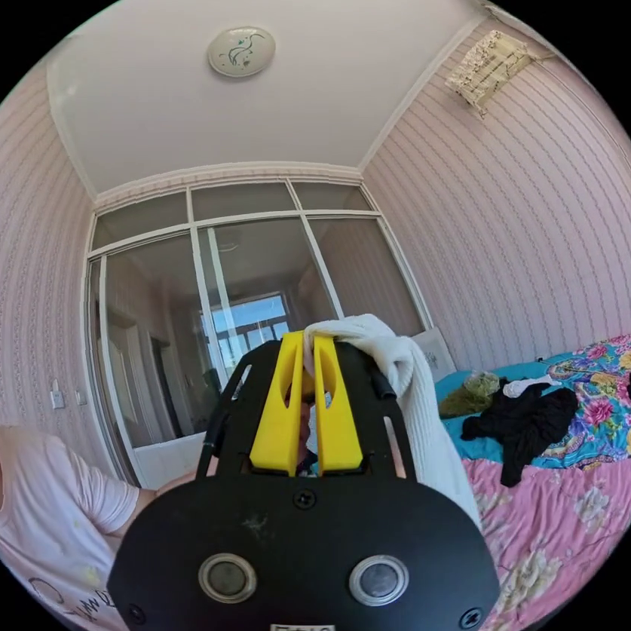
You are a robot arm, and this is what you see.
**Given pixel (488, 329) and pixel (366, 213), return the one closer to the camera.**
pixel (488, 329)

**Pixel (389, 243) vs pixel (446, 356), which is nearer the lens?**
pixel (446, 356)

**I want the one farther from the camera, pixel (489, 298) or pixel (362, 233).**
pixel (362, 233)

